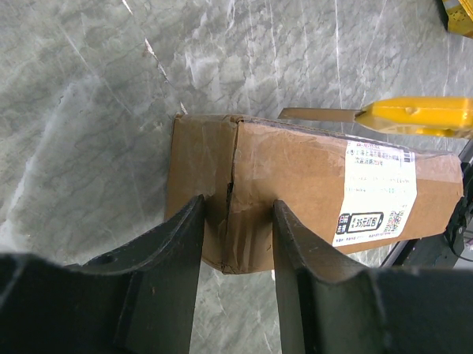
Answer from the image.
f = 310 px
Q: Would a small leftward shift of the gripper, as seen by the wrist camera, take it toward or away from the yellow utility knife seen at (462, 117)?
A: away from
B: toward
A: A
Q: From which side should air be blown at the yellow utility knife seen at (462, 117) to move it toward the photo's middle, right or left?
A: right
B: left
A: A
